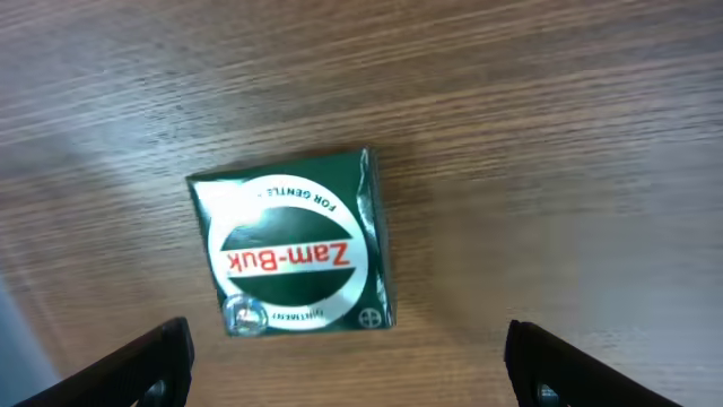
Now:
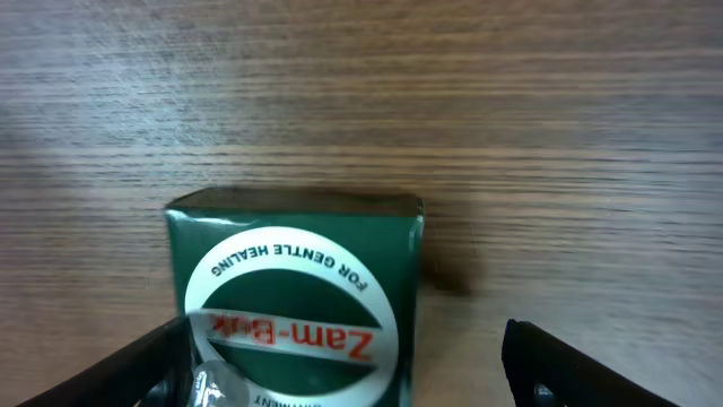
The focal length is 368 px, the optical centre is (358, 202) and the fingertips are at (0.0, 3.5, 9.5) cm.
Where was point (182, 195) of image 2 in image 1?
[198, 172]
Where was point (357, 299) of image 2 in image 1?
[331, 218]
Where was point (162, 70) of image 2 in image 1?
[170, 85]
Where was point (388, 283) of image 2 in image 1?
[350, 202]
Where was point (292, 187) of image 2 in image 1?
[277, 154]
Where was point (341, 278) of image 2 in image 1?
[317, 205]
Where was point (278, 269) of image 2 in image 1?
[271, 208]
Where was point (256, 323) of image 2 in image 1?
[261, 254]
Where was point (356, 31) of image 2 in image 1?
[302, 29]
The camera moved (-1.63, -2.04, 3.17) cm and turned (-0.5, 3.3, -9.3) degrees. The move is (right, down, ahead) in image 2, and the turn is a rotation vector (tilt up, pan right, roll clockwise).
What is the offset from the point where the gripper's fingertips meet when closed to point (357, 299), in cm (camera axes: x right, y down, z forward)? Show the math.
Same point in image 1: (331, 218)
Lens distortion: small
Corrected for the turn = (331, 218) rotated by (0.5, -3.3, 9.3) degrees = (308, 209)
Disparity in y = 209 − 299 = -90 px
Pixels from centre = 209 − 202 = 7 px
Depth = (focal length × move down − pixels from centre × move ahead) ÷ disparity = (368 × (-2.04) − 7 × 3.17) ÷ (-90) = (-750.72 − 22.19) ÷ (-90) = -772.91 ÷ (-90) = 8.6 cm
Right of the camera = (x − centre x) × depth ÷ focal length = (357 − 358) × 8.6 ÷ 368 = 0.0 cm
Down from the camera = (y − centre y) × depth ÷ focal length = (299 − 202) × 8.6 ÷ 368 = 2.3 cm
From the fingertips = (right, down, depth) − fingertips = (0.0, 2.3, 8.6) − (0.0, 3.5, 9.5) = (0.0, -1.2, -0.9) cm
Between the fingers? maybe
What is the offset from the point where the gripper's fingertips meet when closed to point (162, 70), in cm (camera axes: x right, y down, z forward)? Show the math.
Same point in image 1: (170, 85)
Lens distortion: small
Corrected for the turn = (170, 85) rotated by (0.5, -3.3, 9.3) degrees = (165, 46)
Disparity in y = 46 − 70 = -24 px
Pixels from centre = 46 − 202 = -156 px
Depth = (focal length × move down − pixels from centre × move ahead) ÷ disparity = (368 × (-2.04) − (-156) × 3.17) ÷ (-24) = (-750.72 − (-494.52)) ÷ (-24) = -256.2 ÷ (-24) = 10.7 cm
Right of the camera = (x − centre x) × depth ÷ focal length = (162 − 358) × 10.7 ÷ 368 = -5.7 cm
Down from the camera = (y − centre y) × depth ÷ focal length = (70 − 202) × 10.7 ÷ 368 = -3.8 cm
From the fingertips = (right, down, depth) − fingertips = (-5.7, -3.8, 10.7) − (0.0, 3.5, 9.5) = (-5.7, -7.3, 1.2) cm
Between the fingers? no
